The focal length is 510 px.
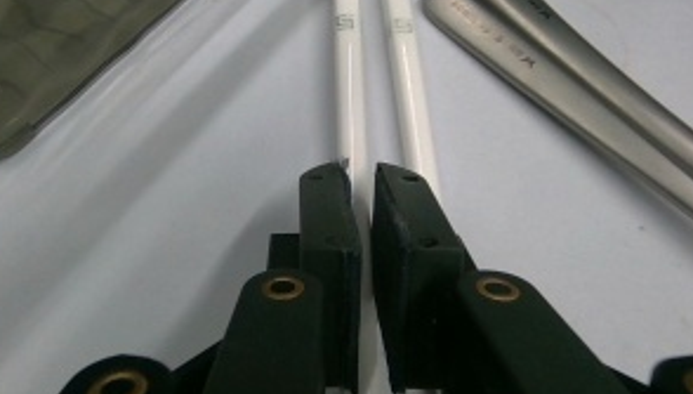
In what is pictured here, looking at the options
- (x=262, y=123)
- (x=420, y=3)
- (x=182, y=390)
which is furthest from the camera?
(x=420, y=3)

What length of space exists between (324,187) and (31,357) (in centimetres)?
6.6

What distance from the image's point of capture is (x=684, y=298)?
118 mm

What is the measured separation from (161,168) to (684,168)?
12.6cm

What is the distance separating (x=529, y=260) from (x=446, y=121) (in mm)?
39

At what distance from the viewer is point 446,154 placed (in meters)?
0.126

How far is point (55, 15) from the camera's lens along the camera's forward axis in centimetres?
10.2

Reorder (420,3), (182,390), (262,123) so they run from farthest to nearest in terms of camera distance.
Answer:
(420,3) > (262,123) > (182,390)

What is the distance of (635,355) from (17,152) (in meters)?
0.143

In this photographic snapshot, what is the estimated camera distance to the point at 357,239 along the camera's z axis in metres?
0.077

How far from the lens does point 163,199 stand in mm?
114

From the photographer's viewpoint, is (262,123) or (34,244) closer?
(34,244)

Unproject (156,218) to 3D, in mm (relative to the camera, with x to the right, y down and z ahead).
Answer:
(-43, 5, 112)

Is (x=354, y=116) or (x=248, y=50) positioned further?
(x=248, y=50)

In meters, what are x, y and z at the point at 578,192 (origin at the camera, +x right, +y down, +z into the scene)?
(0.056, -0.001, 0.128)

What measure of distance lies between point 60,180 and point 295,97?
0.196 feet

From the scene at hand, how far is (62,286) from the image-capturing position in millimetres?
103

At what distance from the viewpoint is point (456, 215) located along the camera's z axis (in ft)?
0.398

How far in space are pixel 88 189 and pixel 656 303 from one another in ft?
0.424

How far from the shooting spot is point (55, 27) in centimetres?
10.4

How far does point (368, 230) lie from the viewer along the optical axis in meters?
0.098

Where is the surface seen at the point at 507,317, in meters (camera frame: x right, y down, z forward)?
(0.020, 0.015, 0.065)
